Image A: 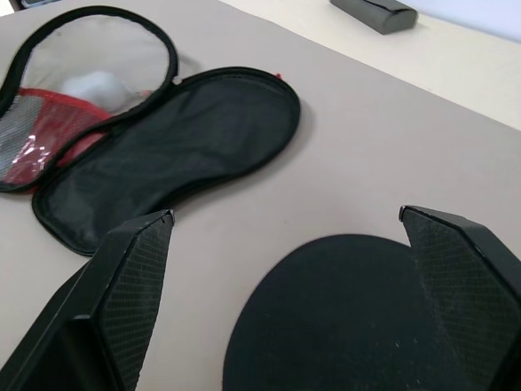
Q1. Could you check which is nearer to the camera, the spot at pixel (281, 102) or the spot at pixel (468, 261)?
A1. In the depth comparison of the spot at pixel (281, 102) and the spot at pixel (468, 261), the closer one is the spot at pixel (468, 261).

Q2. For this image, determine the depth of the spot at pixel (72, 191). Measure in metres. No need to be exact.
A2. The distance between the lens and the spot at pixel (72, 191) is 0.30 m.

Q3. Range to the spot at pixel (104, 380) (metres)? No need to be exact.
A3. In this image, the depth of the spot at pixel (104, 380) is roughly 0.06 m.

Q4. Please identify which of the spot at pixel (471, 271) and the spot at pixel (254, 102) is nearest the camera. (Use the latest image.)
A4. In the depth comparison of the spot at pixel (471, 271) and the spot at pixel (254, 102), the closer one is the spot at pixel (471, 271).

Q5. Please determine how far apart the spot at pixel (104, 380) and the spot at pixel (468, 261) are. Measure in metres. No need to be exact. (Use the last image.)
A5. The Euclidean distance from the spot at pixel (104, 380) to the spot at pixel (468, 261) measures 0.07 m.

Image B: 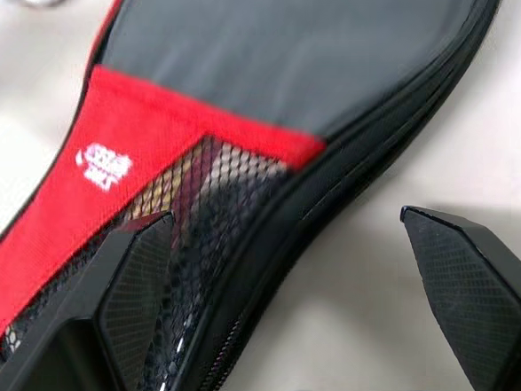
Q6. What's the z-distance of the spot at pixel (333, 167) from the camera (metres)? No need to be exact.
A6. The spot at pixel (333, 167) lies at roughly 0.12 m from the camera.

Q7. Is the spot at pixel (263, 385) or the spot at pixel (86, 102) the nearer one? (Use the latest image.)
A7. Of the spot at pixel (263, 385) and the spot at pixel (86, 102), the camera is closer to the spot at pixel (263, 385).

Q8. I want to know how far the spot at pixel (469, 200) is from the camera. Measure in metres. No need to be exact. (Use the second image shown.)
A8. The scene depth at the spot at pixel (469, 200) is 0.12 m.

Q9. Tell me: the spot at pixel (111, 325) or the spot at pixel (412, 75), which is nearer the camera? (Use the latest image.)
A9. When the spot at pixel (111, 325) and the spot at pixel (412, 75) are compared by distance to the camera, the closer is the spot at pixel (111, 325).

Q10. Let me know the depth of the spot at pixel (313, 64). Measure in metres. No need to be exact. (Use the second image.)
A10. The z-distance from the camera to the spot at pixel (313, 64) is 0.13 m.

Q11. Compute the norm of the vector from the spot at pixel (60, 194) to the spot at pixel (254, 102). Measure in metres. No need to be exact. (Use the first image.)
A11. The straight-line distance between the spot at pixel (60, 194) and the spot at pixel (254, 102) is 0.21 m.

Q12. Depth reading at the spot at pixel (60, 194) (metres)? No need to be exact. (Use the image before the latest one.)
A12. Along the camera's viewing axis, the spot at pixel (60, 194) is 0.29 m out.

